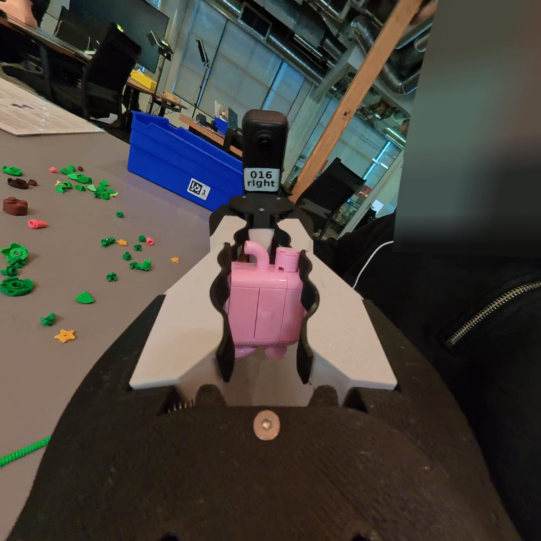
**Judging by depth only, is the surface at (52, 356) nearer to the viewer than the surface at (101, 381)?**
No.

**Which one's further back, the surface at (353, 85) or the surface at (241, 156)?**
The surface at (353, 85).

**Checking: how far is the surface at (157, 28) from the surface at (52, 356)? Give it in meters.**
6.49 meters.

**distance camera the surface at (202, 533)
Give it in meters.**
0.04 meters.

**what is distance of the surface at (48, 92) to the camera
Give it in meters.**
1.52 meters.

